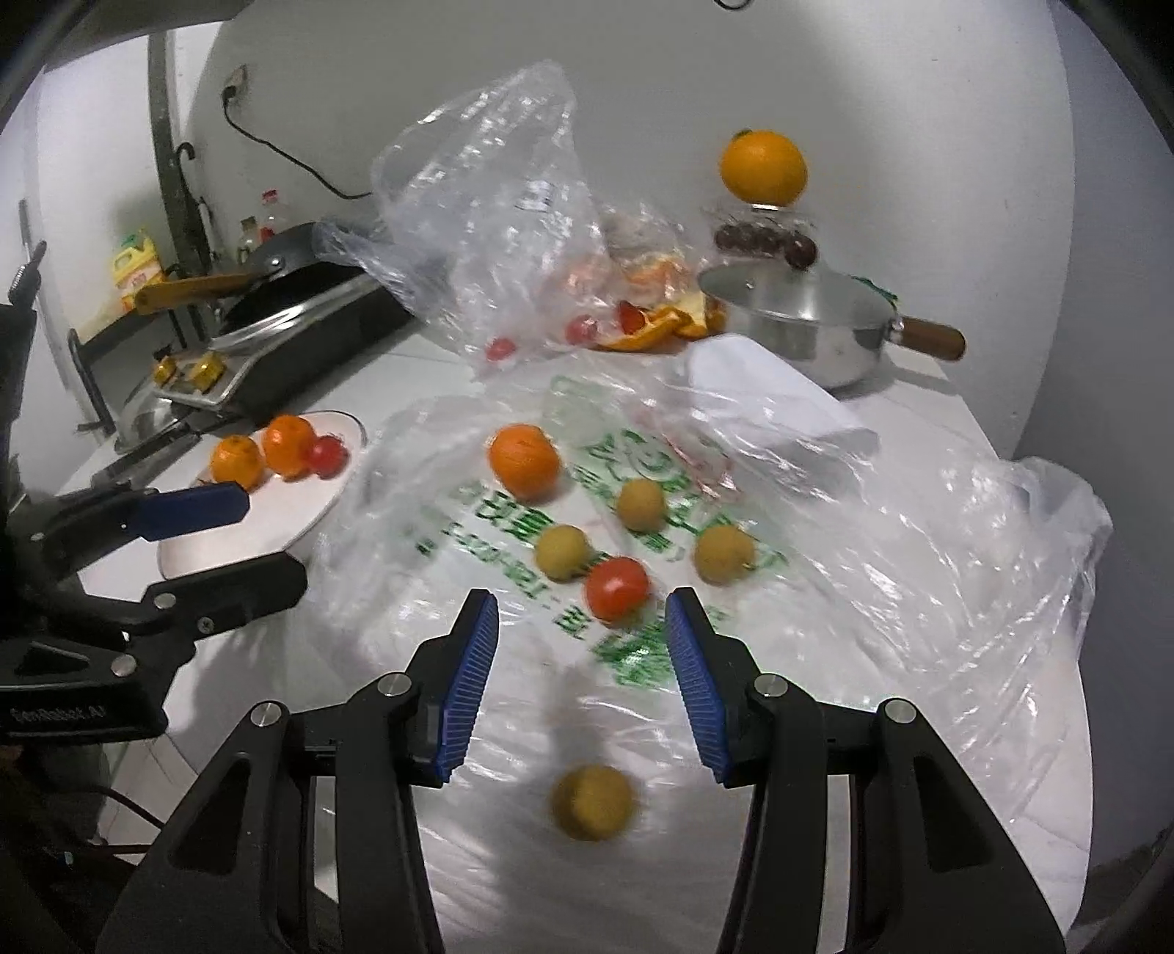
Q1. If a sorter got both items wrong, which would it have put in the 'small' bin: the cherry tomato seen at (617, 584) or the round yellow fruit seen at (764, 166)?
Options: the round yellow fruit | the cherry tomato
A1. the round yellow fruit

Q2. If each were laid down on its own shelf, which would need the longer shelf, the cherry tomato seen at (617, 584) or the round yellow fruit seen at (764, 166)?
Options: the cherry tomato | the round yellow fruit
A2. the round yellow fruit

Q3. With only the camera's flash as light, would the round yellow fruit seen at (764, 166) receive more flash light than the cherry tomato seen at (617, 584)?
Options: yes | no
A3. no

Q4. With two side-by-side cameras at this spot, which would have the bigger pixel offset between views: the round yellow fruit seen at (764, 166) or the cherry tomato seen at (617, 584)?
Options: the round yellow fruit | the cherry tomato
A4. the cherry tomato

